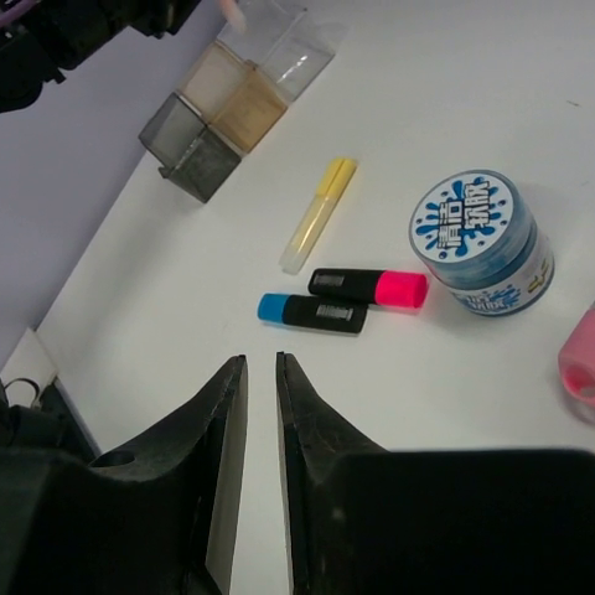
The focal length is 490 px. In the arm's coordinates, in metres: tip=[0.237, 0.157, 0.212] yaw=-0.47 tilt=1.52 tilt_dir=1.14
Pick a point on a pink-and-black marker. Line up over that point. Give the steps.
Pink-and-black marker: pixel (382, 288)
Where the gripper would land: (484, 495)
Offset right in the image: about -0.030 m
Offset up in the image: about 0.145 m
Image right, in the arm's axes = (cos(yaw), sin(yaw)) = (cos(-0.47), sin(-0.47)) = (0.892, -0.453)
Image up, in the arm's axes = (-sin(yaw), cos(yaw)) = (0.453, 0.892)
Move = offset right * image right + offset up * image up = -0.030 * (0.892, -0.453) + 0.145 * (0.453, 0.892) = (0.039, 0.143) m
Goal = tip + move = (0.237, 0.157) + (0.039, 0.143) = (0.276, 0.300) m
Distance to move = sqrt(0.039^2 + 0.143^2) = 0.148 m
Lined up before moving (within 0.02 m)? 0.148 >= 0.02, so no
